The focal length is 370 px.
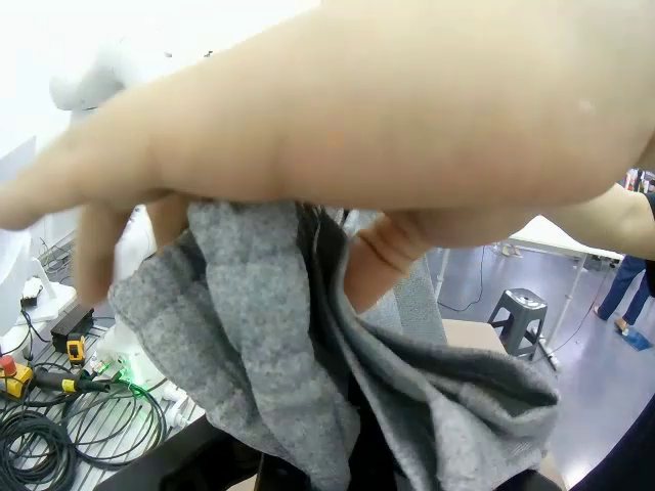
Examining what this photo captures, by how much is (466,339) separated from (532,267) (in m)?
3.502

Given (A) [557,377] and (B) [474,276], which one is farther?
(B) [474,276]

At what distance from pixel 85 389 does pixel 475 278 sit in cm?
331.7

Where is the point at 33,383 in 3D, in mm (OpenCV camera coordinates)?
(-680, 292, 624)

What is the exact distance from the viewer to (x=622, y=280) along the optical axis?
2.436 m

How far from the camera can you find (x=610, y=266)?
4027 millimetres

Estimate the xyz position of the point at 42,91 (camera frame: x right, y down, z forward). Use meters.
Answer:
(-2.180, -1.260, 2.017)

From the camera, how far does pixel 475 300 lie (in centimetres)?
292.6

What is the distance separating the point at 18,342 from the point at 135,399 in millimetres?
364

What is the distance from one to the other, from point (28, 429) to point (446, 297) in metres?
2.910

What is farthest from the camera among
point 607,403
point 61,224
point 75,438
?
point 61,224

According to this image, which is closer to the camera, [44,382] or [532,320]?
[44,382]

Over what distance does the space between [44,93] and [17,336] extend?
2422mm

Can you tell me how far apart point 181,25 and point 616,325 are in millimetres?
5306

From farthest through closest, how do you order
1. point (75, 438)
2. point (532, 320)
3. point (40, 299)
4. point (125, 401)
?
point (532, 320), point (40, 299), point (125, 401), point (75, 438)

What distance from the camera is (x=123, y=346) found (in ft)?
2.322

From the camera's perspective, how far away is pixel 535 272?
3.595 m

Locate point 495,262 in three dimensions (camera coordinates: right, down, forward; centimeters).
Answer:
(181.7, 6.5, 373.2)

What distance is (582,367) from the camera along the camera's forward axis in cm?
208.4

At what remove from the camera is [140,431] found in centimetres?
63.1

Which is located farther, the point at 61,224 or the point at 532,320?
the point at 61,224

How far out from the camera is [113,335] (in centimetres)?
72.4

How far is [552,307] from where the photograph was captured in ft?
9.481
